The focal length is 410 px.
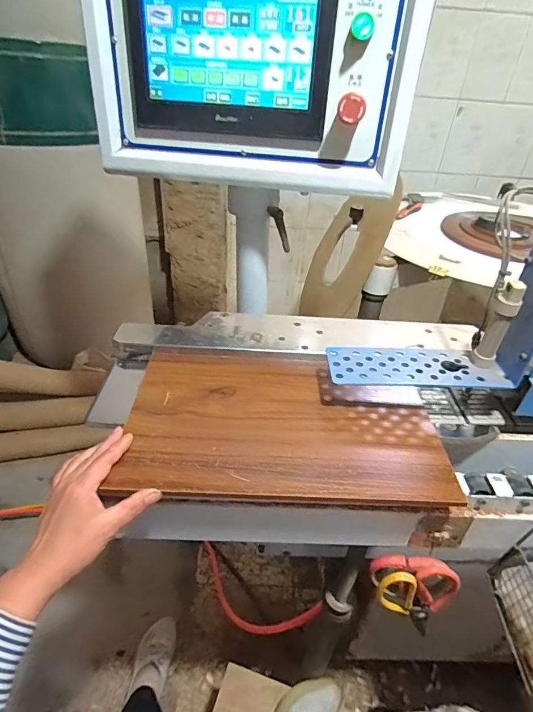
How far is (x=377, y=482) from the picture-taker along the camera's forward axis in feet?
1.50

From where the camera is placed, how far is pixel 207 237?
6.361ft

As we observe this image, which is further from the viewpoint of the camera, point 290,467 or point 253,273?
point 253,273

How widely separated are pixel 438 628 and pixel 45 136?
184.7 centimetres

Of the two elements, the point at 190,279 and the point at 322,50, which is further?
the point at 190,279

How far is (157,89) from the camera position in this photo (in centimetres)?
57.8

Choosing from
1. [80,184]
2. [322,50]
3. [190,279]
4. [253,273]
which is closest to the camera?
[322,50]

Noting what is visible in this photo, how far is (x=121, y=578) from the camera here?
4.108 feet

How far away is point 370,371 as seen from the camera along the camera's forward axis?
1.750ft

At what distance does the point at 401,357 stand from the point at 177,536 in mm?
366

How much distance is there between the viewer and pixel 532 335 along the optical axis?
488 millimetres

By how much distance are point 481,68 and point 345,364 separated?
2.02 metres

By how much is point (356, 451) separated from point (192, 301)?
5.754ft

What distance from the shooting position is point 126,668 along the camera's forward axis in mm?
1065

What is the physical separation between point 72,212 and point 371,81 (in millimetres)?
1349

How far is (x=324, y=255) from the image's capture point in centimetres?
142.1

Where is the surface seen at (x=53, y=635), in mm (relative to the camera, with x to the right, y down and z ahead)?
(-582, 763, 1133)

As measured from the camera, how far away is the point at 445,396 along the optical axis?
0.60m

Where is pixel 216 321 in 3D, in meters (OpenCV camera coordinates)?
(-0.081, -0.056, 0.674)

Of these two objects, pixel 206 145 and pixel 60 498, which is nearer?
pixel 60 498

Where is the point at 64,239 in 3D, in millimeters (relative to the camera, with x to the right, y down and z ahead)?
(-784, -452, 1610)

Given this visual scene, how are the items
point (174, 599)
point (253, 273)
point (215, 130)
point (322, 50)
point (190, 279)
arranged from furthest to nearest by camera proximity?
point (190, 279), point (174, 599), point (253, 273), point (215, 130), point (322, 50)

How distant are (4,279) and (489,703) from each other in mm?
2150
